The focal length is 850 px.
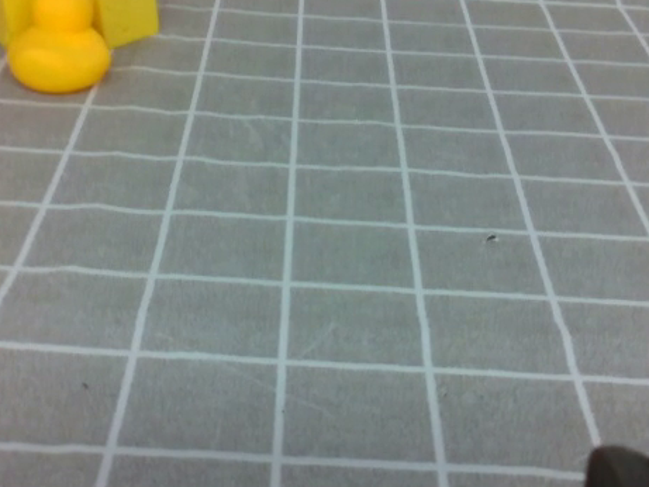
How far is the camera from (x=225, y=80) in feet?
1.47

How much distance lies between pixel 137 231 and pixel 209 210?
0.03 metres

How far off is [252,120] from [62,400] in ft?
0.63

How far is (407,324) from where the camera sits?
314 millimetres

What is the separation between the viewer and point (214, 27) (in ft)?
1.63

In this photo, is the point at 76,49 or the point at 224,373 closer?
the point at 224,373

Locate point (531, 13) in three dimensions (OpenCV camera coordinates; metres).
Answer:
(0.128, -0.143, 0.543)

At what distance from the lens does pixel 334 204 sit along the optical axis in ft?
1.21

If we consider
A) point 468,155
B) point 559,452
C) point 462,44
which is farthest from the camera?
point 462,44

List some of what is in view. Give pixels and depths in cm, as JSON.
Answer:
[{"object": "yellow duck", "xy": [58, 45], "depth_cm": 41.7}]

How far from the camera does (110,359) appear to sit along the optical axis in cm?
28.8

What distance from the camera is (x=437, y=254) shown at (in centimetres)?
34.9

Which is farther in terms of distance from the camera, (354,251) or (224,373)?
(354,251)

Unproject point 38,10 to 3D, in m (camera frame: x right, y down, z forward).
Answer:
(-0.139, -0.113, 0.420)

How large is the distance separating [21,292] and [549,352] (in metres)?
0.19

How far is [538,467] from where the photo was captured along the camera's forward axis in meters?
0.27

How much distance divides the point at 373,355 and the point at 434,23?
287 mm

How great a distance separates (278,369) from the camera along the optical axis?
29.1 centimetres
